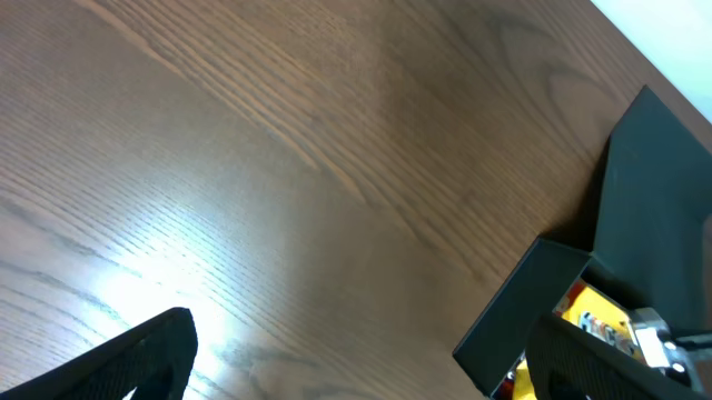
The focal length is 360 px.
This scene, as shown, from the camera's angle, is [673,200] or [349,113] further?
[673,200]

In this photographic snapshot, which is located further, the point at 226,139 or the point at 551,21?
the point at 551,21

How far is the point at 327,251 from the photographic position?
0.397m

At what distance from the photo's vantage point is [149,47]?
0.343 meters

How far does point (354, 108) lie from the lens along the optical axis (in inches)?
15.21

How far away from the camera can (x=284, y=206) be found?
15.07 inches

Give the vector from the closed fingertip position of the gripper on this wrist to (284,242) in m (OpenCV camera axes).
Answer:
(-0.078, 0.012, 0.292)

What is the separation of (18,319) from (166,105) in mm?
252

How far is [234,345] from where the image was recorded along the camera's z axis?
1.276 feet

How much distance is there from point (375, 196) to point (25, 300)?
0.360 metres

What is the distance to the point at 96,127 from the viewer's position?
34.1cm

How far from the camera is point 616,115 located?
1.478 ft

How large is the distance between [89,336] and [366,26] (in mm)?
426

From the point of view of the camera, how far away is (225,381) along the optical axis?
391 millimetres

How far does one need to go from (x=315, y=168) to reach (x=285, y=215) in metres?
0.059

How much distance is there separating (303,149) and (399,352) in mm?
262

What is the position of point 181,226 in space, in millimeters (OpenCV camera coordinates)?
(-179, 26, 365)

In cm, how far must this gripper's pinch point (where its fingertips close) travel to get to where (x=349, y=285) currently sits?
31.7

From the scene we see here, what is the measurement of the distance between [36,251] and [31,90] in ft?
0.496

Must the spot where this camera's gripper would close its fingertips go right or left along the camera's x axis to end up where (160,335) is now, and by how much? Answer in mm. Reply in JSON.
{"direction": "left", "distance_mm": 43}

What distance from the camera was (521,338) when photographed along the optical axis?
373mm

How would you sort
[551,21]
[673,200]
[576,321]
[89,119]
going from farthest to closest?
[673,200]
[551,21]
[576,321]
[89,119]

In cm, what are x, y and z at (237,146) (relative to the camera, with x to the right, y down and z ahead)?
(-12.3, -5.5, 36.7)

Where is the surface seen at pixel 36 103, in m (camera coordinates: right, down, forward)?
(-0.297, -0.089, 0.330)

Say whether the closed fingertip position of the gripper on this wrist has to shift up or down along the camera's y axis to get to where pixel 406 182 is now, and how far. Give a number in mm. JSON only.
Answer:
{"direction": "up", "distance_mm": 53}

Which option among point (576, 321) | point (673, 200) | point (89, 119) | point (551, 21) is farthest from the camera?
point (673, 200)
